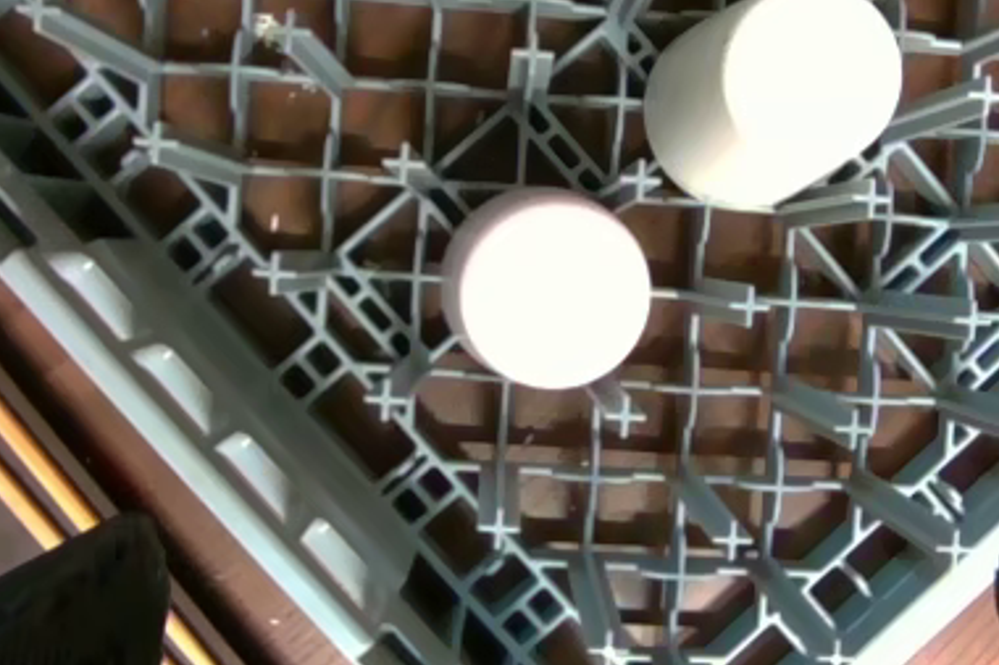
Question: What's the biggest dimension of the white cup at (774, 82)? A rough figure will do.
Answer: Approx. 0.09 meters

Question: Is the white cup at (774, 82) more than 0.032 meters wide, edge to edge?
Answer: Yes

